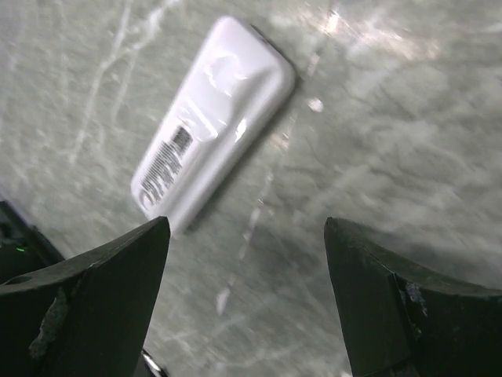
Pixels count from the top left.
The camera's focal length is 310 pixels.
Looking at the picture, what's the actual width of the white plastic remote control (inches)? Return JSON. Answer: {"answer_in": 1.8}
